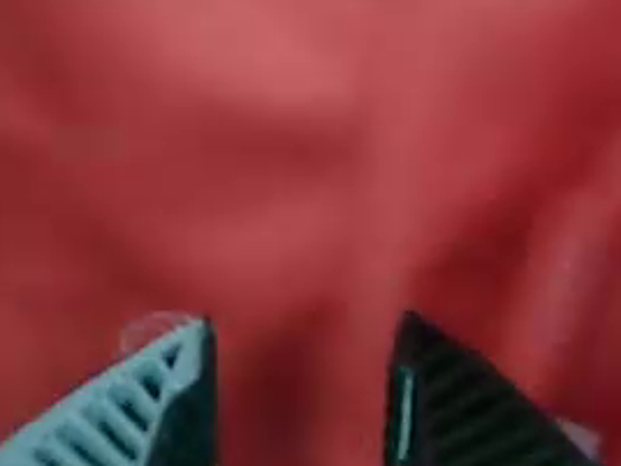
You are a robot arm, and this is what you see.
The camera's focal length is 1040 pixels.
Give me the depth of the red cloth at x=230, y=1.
about 5.4 inches
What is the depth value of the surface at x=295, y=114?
about 5.6 inches
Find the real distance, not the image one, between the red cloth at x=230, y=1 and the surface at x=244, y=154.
about 0.8 inches
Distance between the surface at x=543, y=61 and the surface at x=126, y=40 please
about 2.2 inches
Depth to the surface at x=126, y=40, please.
about 5.4 inches
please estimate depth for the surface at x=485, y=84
about 5.6 inches
